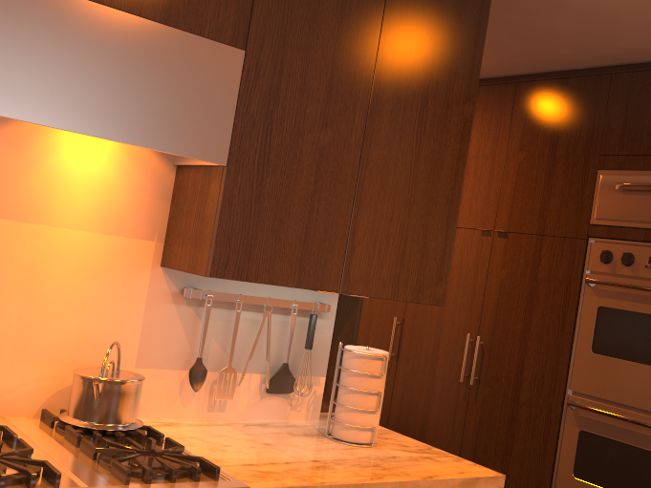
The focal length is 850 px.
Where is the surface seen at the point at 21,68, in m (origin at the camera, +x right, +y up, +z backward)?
(-0.69, 0.40, -1.98)

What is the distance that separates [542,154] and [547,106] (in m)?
0.25

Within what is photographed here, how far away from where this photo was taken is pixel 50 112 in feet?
6.65

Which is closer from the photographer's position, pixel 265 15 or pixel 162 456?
pixel 162 456

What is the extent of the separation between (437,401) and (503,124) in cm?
153

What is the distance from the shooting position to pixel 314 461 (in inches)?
92.1

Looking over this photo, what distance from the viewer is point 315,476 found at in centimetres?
219

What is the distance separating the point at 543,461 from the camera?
394 cm

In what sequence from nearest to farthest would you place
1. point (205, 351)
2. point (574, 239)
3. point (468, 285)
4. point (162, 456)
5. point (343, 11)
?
1. point (162, 456)
2. point (343, 11)
3. point (205, 351)
4. point (574, 239)
5. point (468, 285)

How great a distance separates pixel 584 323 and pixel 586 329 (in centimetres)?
3

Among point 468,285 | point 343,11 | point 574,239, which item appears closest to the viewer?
point 343,11

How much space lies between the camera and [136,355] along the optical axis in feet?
8.30

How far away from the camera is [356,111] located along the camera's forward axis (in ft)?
8.34

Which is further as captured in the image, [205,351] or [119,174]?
[205,351]

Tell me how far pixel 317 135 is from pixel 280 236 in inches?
12.5

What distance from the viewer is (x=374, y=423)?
264 cm

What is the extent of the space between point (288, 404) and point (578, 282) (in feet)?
5.65

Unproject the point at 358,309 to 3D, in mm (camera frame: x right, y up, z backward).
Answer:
(126, -246, -3160)

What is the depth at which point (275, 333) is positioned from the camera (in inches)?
110

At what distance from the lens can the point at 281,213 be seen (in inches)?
95.2

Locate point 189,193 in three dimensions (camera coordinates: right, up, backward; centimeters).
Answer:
(-39, 15, -246)

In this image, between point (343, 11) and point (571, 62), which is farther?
point (571, 62)

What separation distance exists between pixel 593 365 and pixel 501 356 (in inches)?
22.2
